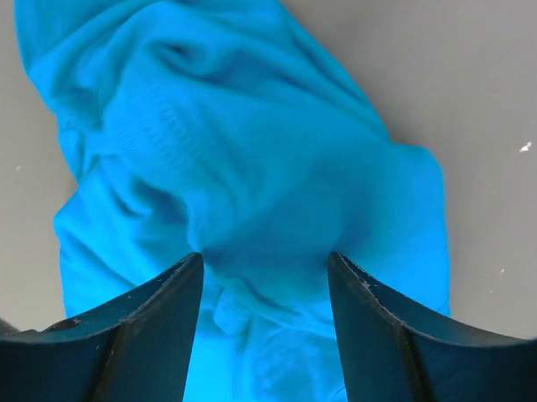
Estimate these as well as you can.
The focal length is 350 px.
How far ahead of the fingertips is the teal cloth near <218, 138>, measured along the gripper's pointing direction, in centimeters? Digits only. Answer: 3.4
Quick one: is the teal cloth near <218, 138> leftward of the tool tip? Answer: yes
